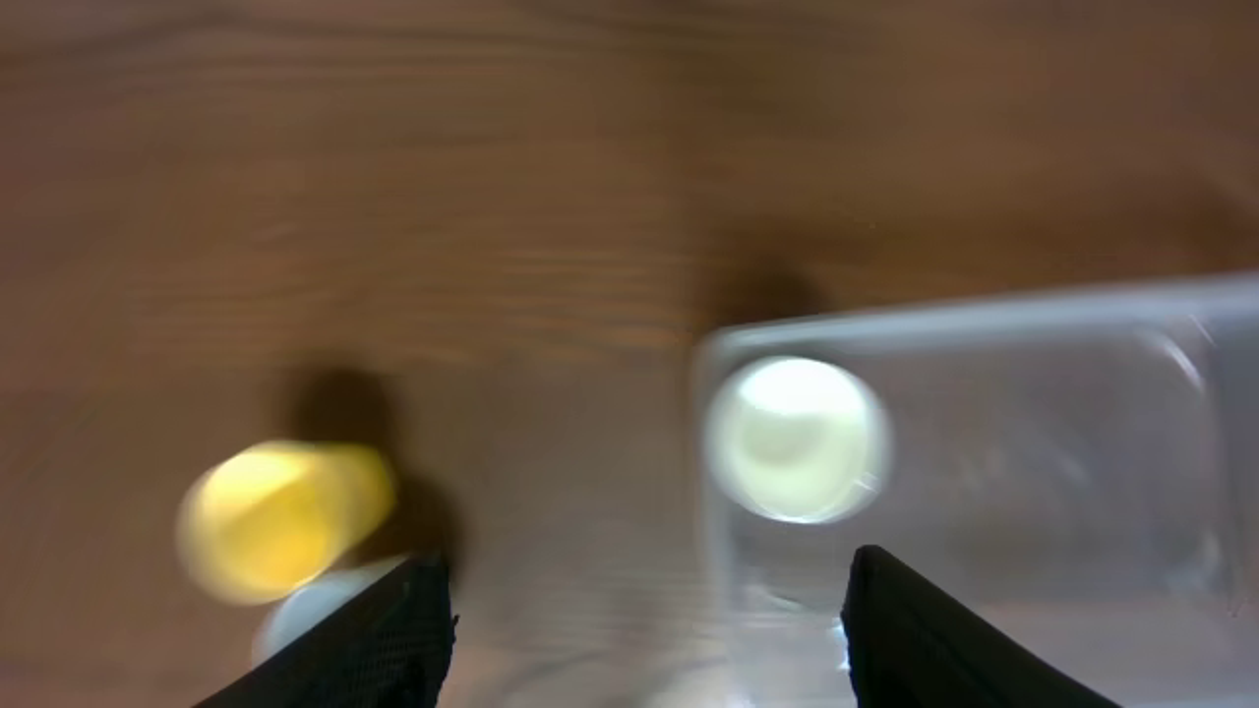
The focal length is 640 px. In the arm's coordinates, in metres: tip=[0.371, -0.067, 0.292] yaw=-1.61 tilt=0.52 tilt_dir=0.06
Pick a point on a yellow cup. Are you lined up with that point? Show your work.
Yellow cup: at (278, 516)
Where the gripper would land: (658, 440)
Gap right in the picture: about -0.213 m
Gap up in the picture: about -0.043 m
Picture right, in the arm's axes = (cos(yaw), sin(yaw)) = (cos(-1.61), sin(-1.61)) = (-0.039, -0.999)
Picture up, in the arm's axes = (-sin(yaw), cos(yaw)) = (0.999, -0.039)
Move = gap right * picture right + gap up * picture up = -0.213 * (-0.039, -0.999) + (-0.043) * (0.999, -0.039) = (-0.035, 0.214) m
Target = tip + move = (0.371, -0.067) + (-0.035, 0.214) = (0.336, 0.147) m
Length of the move = sqrt((-0.035)^2 + 0.214^2) = 0.217 m
Lined up (within 0.02 m)? 0.217 >= 0.02, so no
